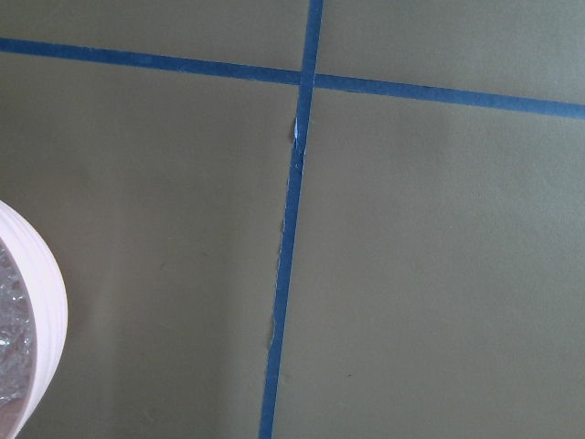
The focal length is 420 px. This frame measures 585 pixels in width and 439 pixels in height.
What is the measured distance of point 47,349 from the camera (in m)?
0.25

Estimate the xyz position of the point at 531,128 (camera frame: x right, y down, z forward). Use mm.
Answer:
(180, -68, 319)

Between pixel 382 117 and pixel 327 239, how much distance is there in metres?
0.10

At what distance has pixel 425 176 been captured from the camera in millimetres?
321

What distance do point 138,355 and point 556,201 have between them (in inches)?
13.55

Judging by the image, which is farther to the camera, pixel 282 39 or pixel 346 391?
pixel 346 391

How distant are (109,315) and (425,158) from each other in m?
0.27

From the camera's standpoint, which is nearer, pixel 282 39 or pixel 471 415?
pixel 282 39

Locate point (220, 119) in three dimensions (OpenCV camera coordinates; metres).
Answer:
(-0.055, -0.074, 0.318)

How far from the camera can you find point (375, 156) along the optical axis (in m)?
0.32

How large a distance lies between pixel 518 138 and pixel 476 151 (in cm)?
3.3

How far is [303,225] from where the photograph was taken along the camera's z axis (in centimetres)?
32.4

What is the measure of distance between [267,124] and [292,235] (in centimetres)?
8.6

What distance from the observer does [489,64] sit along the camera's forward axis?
315 millimetres

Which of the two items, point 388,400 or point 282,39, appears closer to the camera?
point 282,39

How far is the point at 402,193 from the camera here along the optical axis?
32.2cm

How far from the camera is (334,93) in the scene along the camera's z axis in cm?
31.6

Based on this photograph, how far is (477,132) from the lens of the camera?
319mm

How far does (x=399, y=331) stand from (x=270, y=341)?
10.2cm

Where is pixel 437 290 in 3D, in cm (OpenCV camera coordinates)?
(11.1, 5.6, 32.8)

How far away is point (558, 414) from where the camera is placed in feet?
1.10
